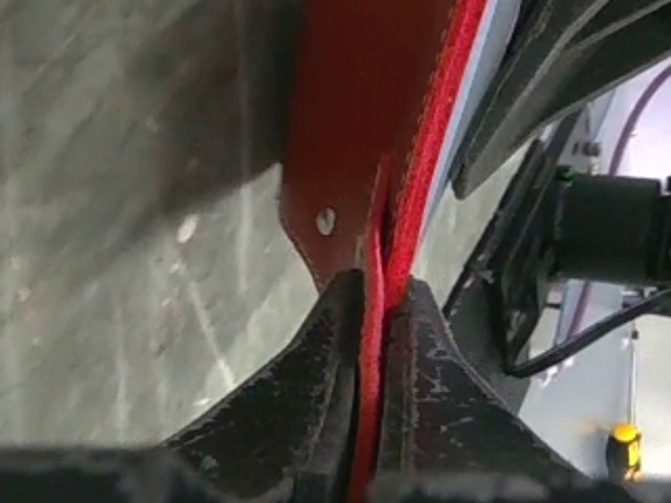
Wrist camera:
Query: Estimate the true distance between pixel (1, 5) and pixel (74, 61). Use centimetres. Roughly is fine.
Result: 2 cm
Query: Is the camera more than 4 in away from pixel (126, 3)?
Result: yes
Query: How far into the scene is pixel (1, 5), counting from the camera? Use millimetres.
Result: 166 mm
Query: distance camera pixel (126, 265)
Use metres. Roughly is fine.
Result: 0.21 m
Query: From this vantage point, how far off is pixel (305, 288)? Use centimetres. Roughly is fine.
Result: 28 cm
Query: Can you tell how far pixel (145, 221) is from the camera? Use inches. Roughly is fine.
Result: 8 in
